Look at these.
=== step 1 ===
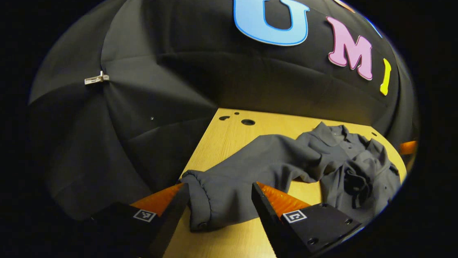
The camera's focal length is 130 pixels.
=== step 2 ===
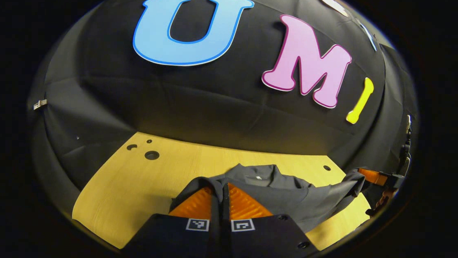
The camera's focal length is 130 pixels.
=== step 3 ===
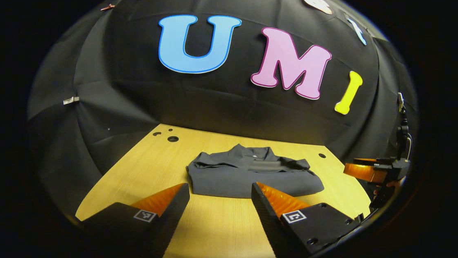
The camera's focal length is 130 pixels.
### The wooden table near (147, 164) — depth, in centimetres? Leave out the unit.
40.2

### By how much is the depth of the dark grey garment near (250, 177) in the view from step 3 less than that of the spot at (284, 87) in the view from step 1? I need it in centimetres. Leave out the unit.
7.6

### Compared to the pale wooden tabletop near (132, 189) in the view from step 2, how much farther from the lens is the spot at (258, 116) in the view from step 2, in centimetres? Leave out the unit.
18.0

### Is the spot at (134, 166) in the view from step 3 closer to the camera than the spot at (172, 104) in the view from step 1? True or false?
true

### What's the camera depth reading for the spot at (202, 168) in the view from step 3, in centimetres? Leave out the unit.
42.1

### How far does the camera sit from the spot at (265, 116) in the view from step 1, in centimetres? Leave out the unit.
56.4

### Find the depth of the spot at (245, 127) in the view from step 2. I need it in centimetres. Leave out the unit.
46.8

